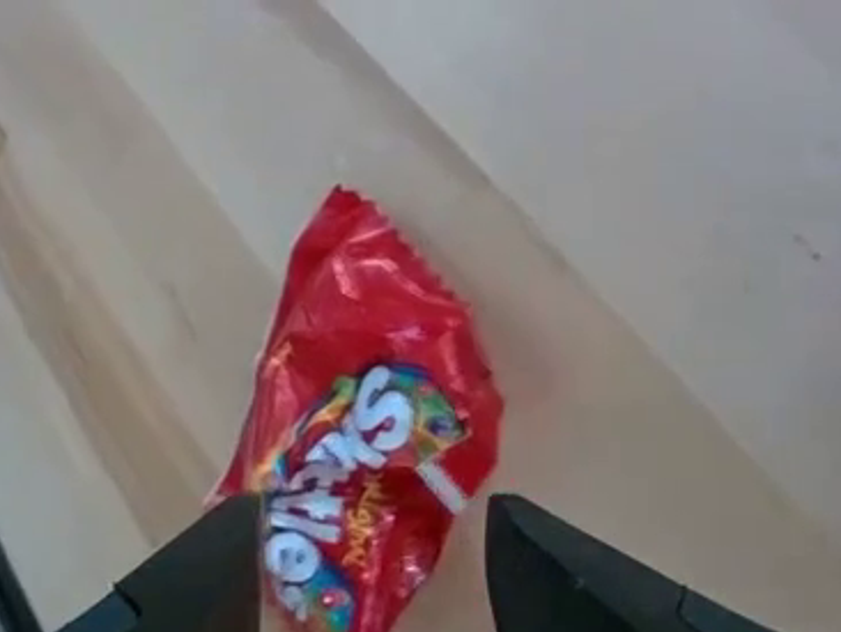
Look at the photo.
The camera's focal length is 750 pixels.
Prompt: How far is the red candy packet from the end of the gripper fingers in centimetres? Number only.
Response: 2.3

